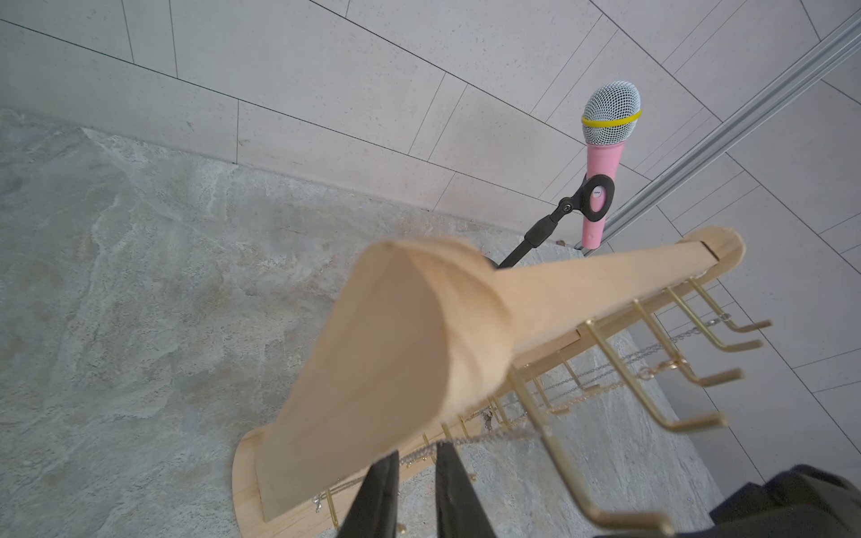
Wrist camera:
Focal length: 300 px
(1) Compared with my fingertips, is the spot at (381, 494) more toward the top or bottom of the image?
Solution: The spot at (381, 494) is nearer the bottom of the image than the fingertips.
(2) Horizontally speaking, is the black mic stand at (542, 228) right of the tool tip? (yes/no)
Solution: Yes.
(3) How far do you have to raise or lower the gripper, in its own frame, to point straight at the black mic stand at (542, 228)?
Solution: Move 3.3 centimetres down.
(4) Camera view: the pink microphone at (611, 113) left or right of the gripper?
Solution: Pretty sure it's right.
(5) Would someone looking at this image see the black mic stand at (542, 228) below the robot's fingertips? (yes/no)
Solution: No.
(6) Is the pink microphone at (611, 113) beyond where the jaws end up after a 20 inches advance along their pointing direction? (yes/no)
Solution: No.
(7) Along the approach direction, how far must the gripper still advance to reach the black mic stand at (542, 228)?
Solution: 32.3 centimetres ahead.
